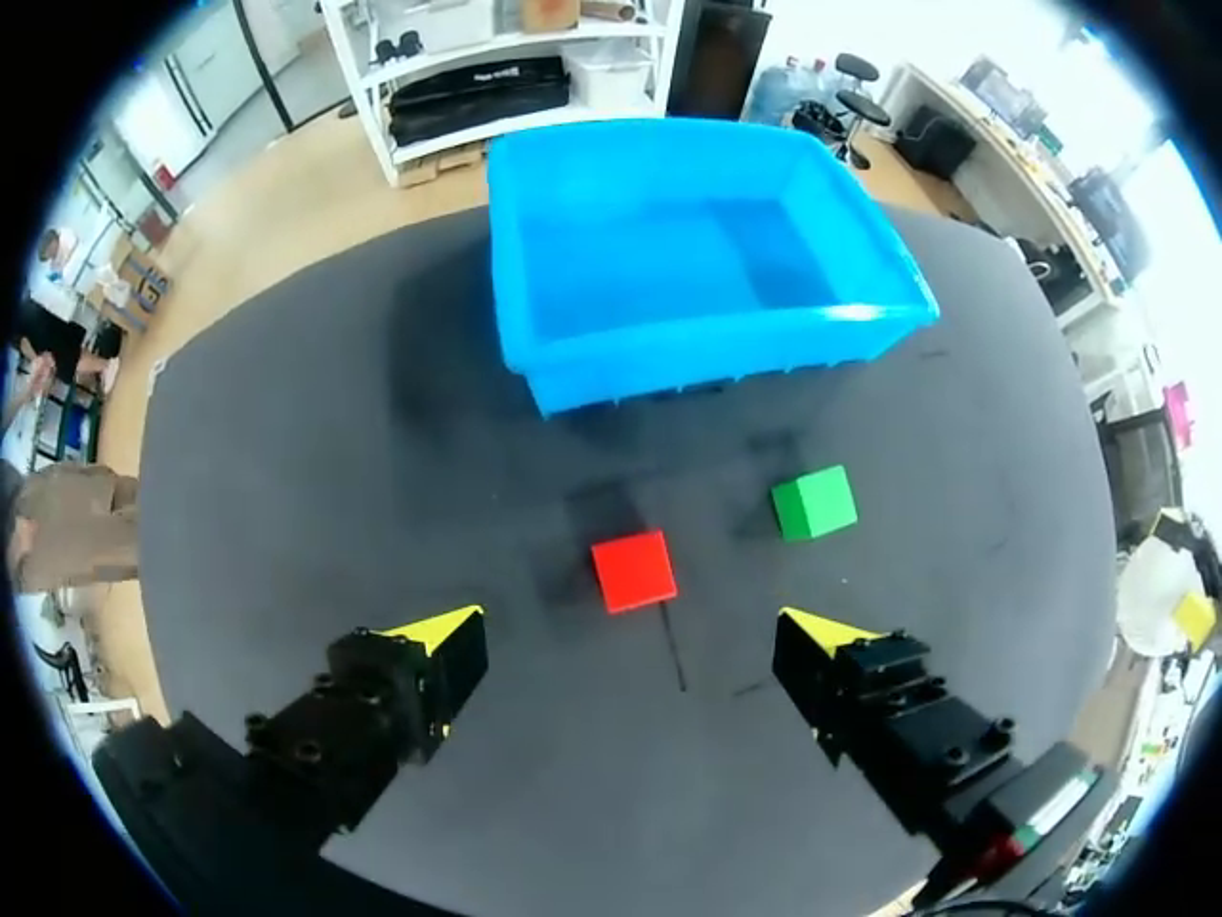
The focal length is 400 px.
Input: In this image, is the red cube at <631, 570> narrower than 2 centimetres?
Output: No.
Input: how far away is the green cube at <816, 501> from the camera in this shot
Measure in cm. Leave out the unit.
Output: 17.4
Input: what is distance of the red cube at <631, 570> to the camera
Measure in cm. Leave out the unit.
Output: 16.3
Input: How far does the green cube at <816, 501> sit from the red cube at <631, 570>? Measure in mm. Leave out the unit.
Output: 92
